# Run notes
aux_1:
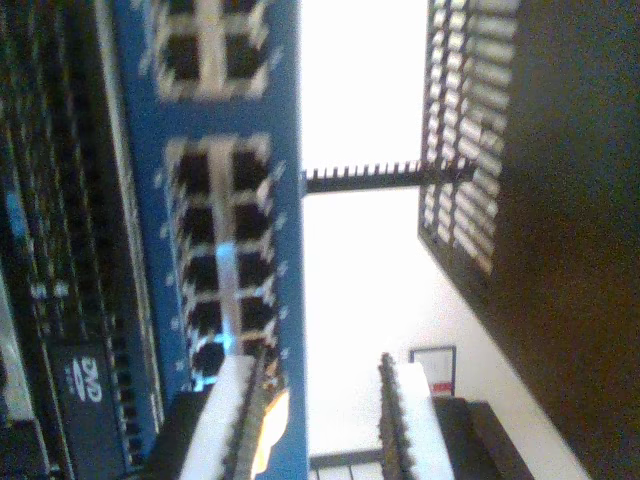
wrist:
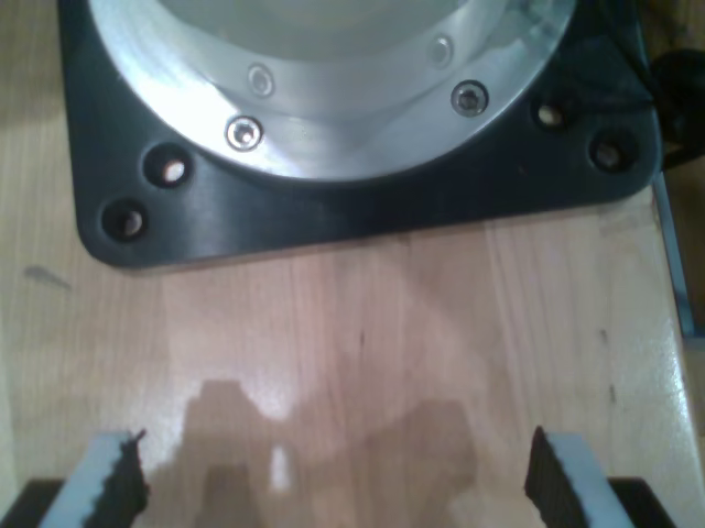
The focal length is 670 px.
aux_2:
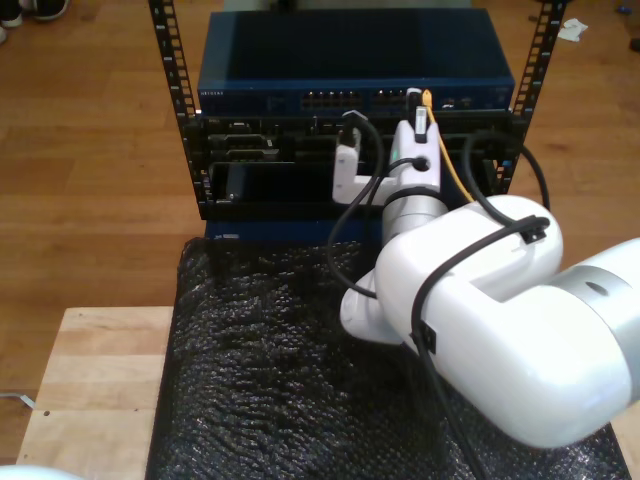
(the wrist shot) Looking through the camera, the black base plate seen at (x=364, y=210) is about 16.9 centimeters away.
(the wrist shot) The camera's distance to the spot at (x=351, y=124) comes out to 15.8 centimeters.
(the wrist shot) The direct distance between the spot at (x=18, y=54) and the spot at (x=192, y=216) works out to 6.7 centimeters.
